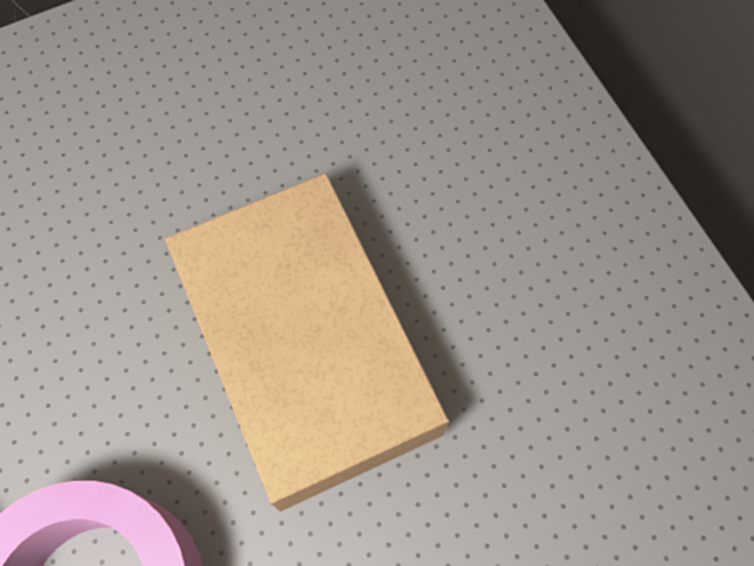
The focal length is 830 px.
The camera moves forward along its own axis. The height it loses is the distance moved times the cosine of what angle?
21 deg
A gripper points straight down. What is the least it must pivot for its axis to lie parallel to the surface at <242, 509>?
90 deg
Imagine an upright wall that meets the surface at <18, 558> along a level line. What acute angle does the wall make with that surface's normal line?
90 deg
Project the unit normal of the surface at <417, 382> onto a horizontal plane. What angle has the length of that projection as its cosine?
90 deg
